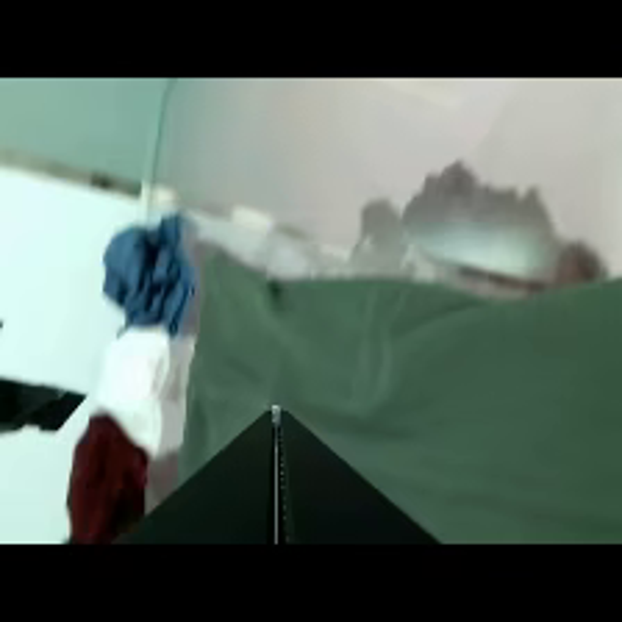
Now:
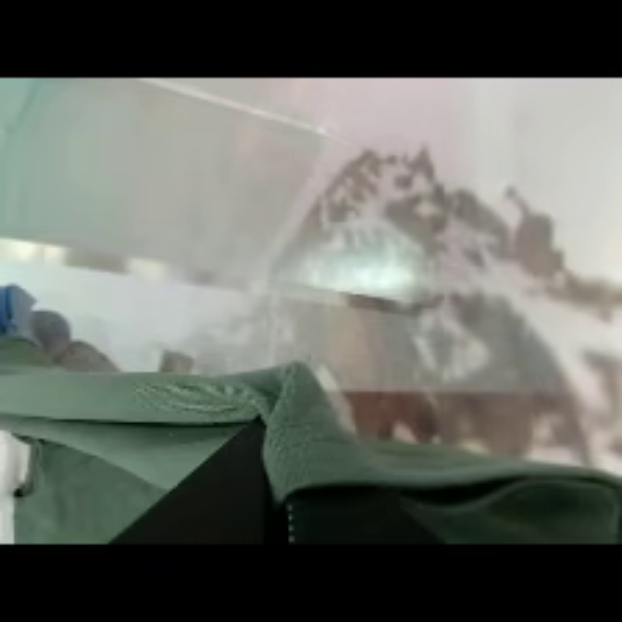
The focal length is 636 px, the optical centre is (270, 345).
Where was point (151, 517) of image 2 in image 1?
on the gripper
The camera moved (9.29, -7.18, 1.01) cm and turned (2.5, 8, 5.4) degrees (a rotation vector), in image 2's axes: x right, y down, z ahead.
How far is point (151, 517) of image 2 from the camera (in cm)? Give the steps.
Match in image 1: it moves with the camera, so can't triangulate
Depth ≈ 12.8 cm
